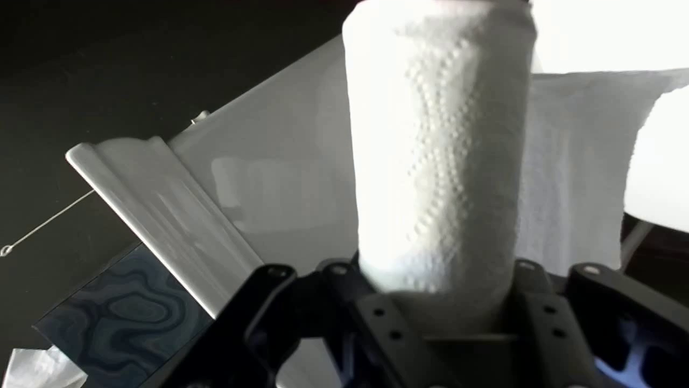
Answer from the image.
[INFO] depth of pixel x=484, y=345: 3.7 inches
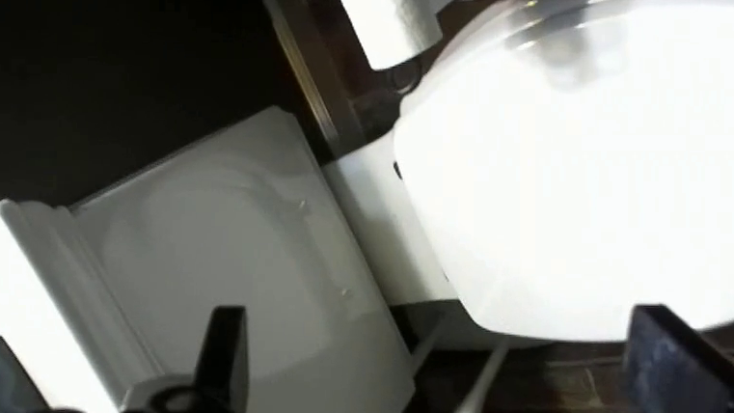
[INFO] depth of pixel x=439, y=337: 39.9 inches
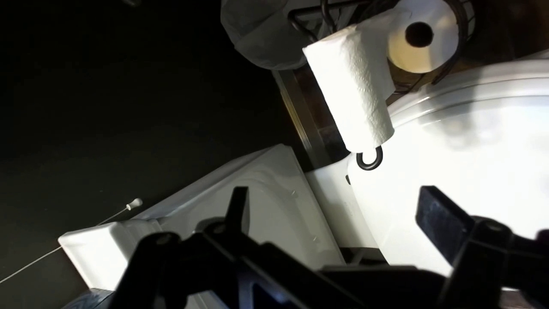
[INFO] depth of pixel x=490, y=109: 17.1 inches
